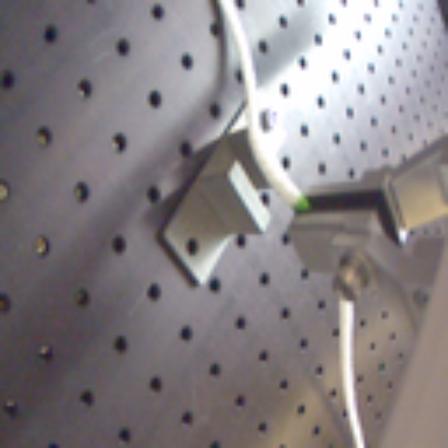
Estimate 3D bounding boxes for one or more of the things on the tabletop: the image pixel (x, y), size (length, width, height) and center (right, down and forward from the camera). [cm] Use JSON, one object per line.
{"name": "gray metal bracket", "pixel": [222, 201], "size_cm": [5.3, 3.1, 2.9], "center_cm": [0.0, -0.5, 17.8]}

